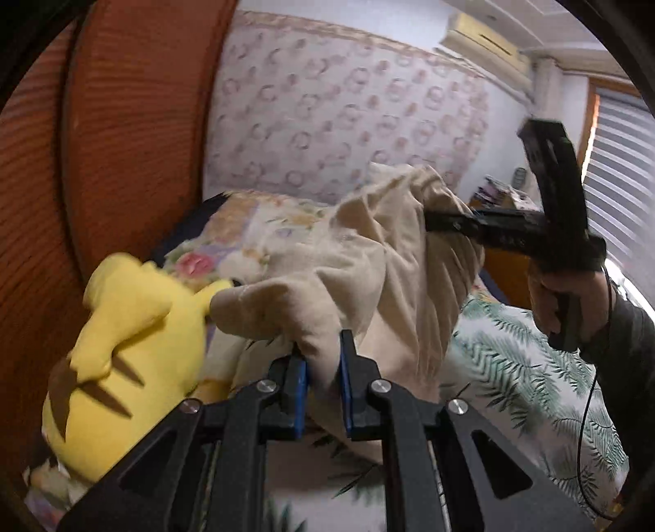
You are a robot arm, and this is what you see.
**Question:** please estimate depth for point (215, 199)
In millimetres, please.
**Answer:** 1073 millimetres.

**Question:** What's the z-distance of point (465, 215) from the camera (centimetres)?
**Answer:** 20.2 centimetres.

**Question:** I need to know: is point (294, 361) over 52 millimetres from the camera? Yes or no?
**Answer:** Yes.

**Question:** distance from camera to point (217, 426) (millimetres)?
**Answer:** 59 millimetres.

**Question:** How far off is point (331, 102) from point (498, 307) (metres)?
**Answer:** 1.823 metres.

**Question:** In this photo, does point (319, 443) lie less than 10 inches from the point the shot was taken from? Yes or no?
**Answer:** Yes.

